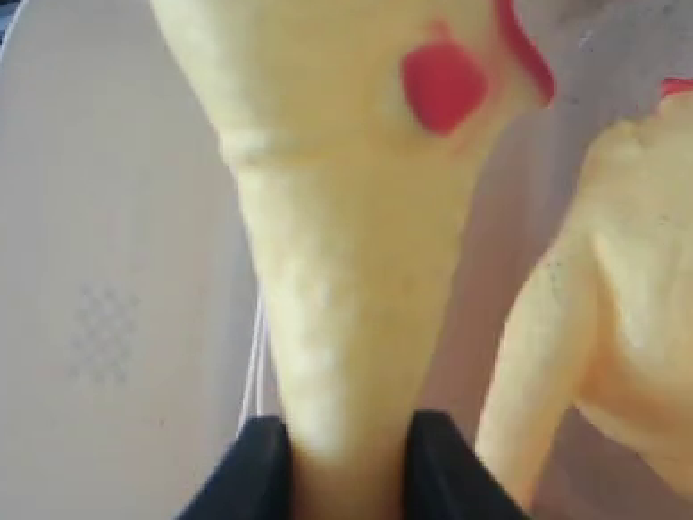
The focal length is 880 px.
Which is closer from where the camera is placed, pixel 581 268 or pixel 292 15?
pixel 292 15

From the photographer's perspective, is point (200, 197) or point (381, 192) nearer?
point (381, 192)

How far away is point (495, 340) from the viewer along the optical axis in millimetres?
332

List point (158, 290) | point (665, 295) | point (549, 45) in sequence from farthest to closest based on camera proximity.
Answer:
point (158, 290), point (549, 45), point (665, 295)

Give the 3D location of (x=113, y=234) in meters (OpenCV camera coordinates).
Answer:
(-0.113, -0.012, 0.428)

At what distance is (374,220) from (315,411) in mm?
24

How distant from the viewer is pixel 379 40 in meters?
0.106

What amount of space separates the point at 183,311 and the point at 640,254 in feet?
0.876

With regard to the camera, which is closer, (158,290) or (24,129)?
(24,129)

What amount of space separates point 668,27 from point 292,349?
0.302m

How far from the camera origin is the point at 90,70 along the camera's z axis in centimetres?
42.2

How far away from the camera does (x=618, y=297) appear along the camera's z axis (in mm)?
237

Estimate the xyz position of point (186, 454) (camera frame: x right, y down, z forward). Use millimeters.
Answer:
(-78, 95, 434)

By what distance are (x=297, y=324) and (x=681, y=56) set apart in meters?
0.293

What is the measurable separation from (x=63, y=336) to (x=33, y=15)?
0.147 m

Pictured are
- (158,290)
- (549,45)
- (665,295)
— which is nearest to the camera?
(665,295)

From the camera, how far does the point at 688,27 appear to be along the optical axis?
0.350 metres

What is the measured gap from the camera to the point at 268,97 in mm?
102

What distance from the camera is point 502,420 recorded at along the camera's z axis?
0.724ft

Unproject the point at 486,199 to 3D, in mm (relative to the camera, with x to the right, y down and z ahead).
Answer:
(55, -24, 346)

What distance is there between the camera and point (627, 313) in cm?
23.4

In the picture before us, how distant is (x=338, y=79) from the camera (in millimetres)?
104
